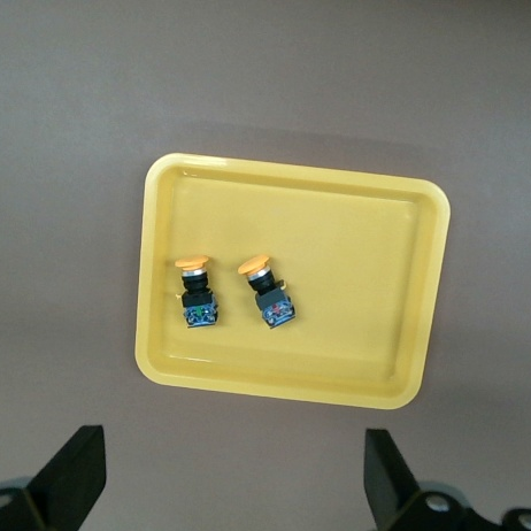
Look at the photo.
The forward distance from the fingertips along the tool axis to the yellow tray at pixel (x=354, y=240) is 360 mm.
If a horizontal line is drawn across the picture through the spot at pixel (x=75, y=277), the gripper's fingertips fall below it.
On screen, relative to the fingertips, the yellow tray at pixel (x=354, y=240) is higher.
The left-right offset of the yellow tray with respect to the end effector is 113 mm right.
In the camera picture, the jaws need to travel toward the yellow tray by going up.
